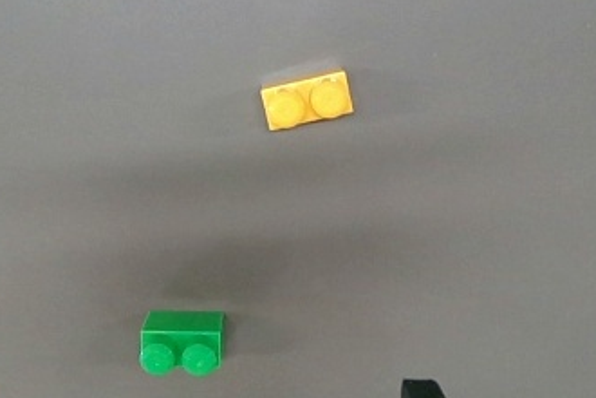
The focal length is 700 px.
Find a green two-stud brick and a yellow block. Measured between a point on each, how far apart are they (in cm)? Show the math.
Green two-stud brick: at (186, 339), depth ≈ 53.7 cm
Yellow block: at (311, 100), depth ≈ 49.6 cm
Offset in the image plane ≈ 20.3 cm
Depth offset = 53.7 - 49.6 = 4.1 cm
Total distance = √(offset in the image plane² + depth offset²) = √(20.3² + 4.1²) = 20.7 cm
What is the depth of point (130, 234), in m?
0.56
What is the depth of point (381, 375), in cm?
57.9
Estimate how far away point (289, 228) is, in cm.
55.8
